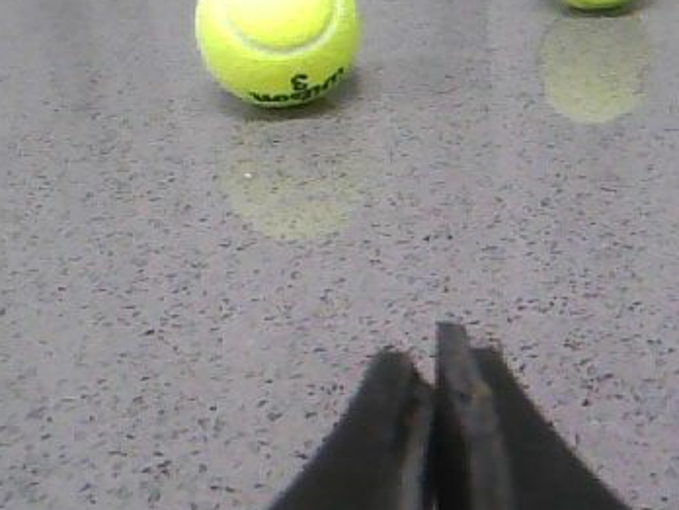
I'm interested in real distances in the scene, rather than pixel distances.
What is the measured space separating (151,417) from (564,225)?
0.144 metres

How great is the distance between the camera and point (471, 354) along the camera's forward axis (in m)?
0.112

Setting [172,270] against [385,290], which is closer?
[385,290]

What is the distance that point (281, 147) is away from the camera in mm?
393

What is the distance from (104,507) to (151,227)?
136 mm

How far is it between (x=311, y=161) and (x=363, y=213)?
54mm

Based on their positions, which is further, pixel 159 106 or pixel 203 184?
pixel 159 106

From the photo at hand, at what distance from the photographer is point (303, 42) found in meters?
0.399

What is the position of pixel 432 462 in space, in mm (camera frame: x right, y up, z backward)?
(10, -22, -104)

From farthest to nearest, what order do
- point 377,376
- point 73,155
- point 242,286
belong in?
point 73,155 → point 242,286 → point 377,376

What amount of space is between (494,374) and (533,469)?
0.075 ft

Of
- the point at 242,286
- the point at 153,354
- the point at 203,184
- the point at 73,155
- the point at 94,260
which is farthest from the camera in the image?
the point at 73,155

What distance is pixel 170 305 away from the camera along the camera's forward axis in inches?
11.67

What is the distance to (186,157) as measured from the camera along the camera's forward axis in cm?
39.5

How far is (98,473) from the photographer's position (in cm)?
23.6

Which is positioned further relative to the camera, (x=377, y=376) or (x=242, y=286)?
(x=242, y=286)

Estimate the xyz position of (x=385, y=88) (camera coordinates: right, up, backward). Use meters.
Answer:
(0.021, 0.077, -0.439)

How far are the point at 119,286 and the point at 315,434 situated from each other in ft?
0.333

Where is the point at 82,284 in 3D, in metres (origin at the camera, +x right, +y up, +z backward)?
(-0.080, -0.009, -0.313)

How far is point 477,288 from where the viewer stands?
0.283 metres

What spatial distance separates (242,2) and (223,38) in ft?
0.055

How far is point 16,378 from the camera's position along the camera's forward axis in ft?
0.896

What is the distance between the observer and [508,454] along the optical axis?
0.287 feet
